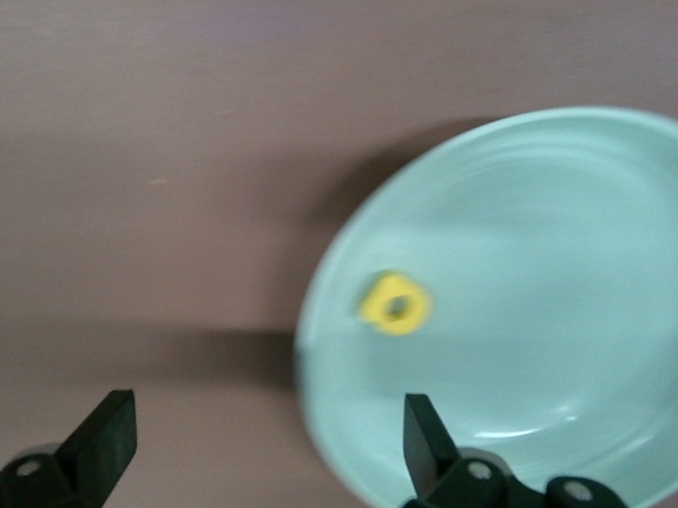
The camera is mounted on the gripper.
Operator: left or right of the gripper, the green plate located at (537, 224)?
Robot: right
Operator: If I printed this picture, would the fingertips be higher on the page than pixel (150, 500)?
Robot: Yes.
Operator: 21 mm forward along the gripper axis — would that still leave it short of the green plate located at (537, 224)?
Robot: Yes.
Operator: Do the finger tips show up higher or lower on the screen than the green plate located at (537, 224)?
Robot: Lower.
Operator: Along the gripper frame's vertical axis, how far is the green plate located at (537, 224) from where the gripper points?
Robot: Up: 62 mm.
